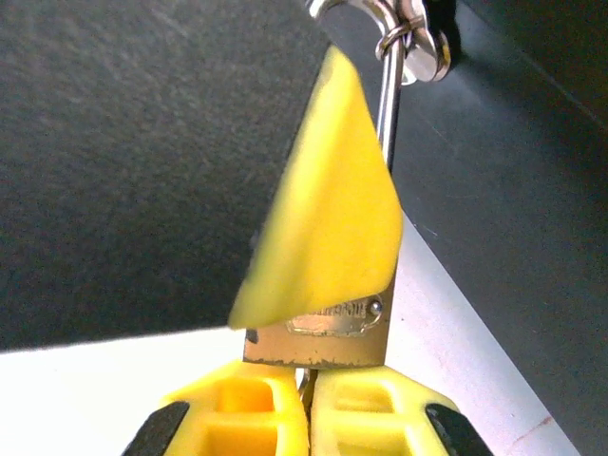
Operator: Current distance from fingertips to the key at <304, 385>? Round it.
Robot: 0.02 meters
